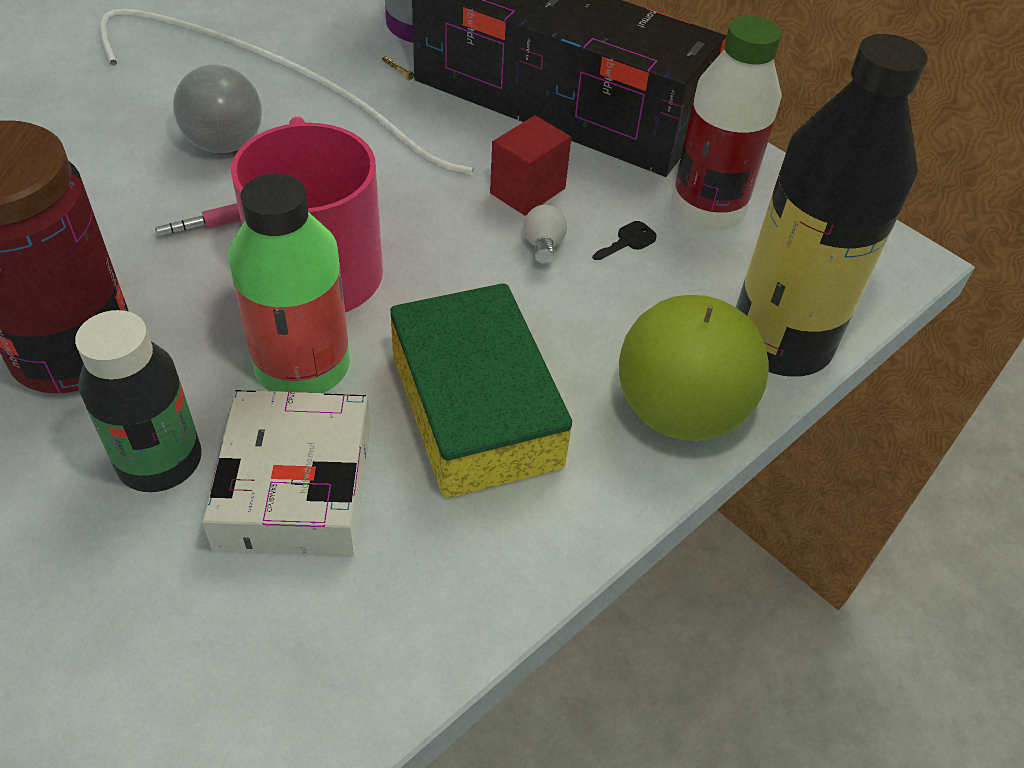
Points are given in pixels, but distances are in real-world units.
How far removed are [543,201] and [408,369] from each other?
192 mm

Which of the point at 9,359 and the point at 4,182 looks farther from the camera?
the point at 9,359

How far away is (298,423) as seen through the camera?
0.492 m

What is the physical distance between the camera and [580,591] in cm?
47.1

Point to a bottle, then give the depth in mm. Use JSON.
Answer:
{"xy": [729, 127], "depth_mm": 583}

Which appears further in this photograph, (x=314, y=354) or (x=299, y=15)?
(x=299, y=15)

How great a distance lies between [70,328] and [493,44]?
1.129ft

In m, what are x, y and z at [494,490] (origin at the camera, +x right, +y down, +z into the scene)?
(-0.009, 0.055, 0.505)

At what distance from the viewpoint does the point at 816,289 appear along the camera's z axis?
51.2 cm

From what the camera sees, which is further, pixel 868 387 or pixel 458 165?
pixel 868 387

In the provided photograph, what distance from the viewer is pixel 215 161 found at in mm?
662

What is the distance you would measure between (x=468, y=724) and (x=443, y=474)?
0.117m

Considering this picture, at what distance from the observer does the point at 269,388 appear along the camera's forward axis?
21.13 inches

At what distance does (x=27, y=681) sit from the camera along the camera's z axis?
1.409ft

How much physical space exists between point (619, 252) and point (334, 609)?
0.964 ft

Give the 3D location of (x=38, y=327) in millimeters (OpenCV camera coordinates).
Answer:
(-234, -28, 485)

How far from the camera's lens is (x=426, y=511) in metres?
0.495

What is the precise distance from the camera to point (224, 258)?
60.3cm
